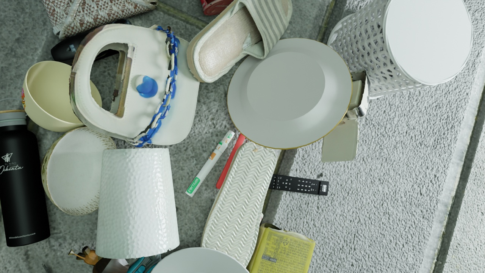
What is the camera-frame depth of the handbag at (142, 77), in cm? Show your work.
Edges: (69, 85), (199, 84)
Real size across the view ≈ 20.9 cm
Apparent size = sqrt((199 - 69)^2 + (85 - 84)^2) = 130 px
Focal length ≈ 350 px
Distance from the camera = focal length * real size / apparent size = 350 * 20.9 / 130 = 56.3 cm
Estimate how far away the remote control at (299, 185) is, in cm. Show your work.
Edges: (270, 181), (328, 189)
Real size across the view ≈ 12.0 cm
Apparent size = sqrt((328 - 270)^2 + (189 - 181)^2) = 59 px
Distance from the camera = focal length * real size / apparent size = 350 * 12.0 / 59 = 71.2 cm
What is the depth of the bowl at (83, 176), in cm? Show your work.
Edges: (88, 127), (63, 211)
Real size across the view ≈ 14.2 cm
Apparent size = sqrt((88 - 63)^2 + (211 - 127)^2) = 88 px
Distance from the camera = focal length * real size / apparent size = 350 * 14.2 / 88 = 56.5 cm
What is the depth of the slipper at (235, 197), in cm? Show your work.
Edges: (257, 144), (224, 253)
Real size across the view ≈ 21.6 cm
Apparent size = sqrt((257 - 224)^2 + (253 - 144)^2) = 114 px
Distance from the camera = focal length * real size / apparent size = 350 * 21.6 / 114 = 66.3 cm
